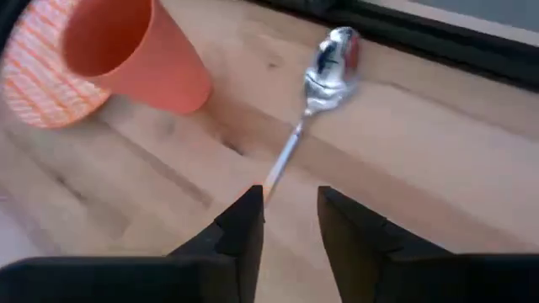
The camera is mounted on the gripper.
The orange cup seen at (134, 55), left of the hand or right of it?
left
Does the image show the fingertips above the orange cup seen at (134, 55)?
no
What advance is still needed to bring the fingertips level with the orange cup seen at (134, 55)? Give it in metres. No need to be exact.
0.08 metres
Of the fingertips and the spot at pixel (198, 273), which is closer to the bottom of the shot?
the spot at pixel (198, 273)
